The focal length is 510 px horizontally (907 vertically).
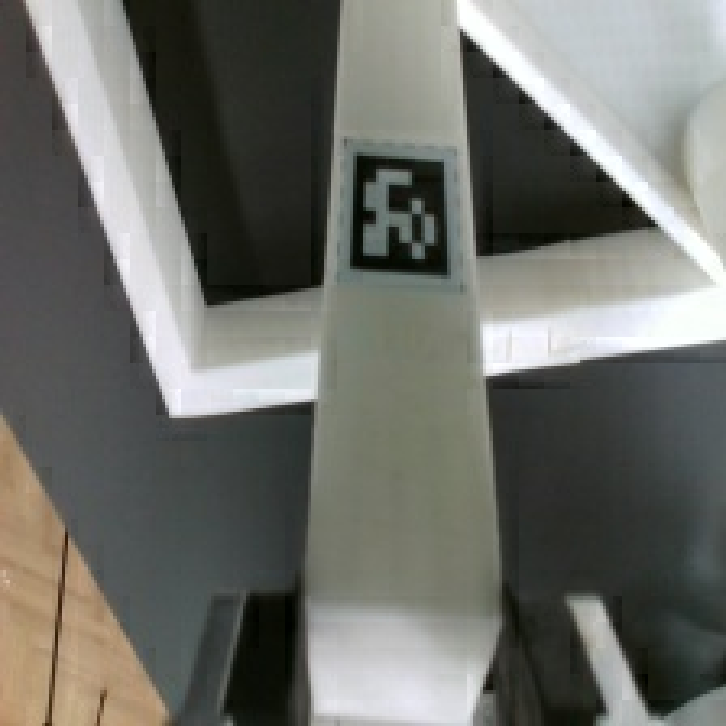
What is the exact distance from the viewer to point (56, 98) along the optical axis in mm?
247

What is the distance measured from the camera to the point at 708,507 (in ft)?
1.163

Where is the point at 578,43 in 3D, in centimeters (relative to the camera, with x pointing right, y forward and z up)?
(9.2, 22.5, 7.7)

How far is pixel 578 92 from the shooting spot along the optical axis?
0.730 feet

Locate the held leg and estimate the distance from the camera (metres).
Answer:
(397, 390), 0.086 metres

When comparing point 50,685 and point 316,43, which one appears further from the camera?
point 50,685

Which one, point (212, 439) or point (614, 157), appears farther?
point (212, 439)

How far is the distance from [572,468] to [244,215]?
23.0 cm

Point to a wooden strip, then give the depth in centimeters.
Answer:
(34, 617), 227.0 centimeters

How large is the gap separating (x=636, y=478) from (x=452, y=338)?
1.007 feet

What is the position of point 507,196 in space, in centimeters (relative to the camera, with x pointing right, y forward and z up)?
(7.1, 26.0, 4.6)

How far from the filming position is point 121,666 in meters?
2.418

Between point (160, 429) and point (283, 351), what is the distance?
0.392 feet

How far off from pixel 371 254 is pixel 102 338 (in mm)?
269

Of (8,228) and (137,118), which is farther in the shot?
(8,228)

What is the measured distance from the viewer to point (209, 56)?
0.777 ft

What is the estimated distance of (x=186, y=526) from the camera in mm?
384

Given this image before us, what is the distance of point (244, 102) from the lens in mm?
245

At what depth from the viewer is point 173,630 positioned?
0.449 meters
